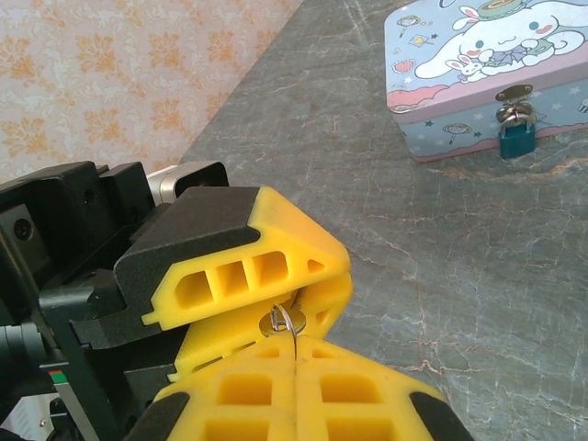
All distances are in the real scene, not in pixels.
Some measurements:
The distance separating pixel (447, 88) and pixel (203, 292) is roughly 0.244 m.
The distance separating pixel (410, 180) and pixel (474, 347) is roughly 0.153 m.
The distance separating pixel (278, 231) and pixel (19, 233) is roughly 0.070 m.
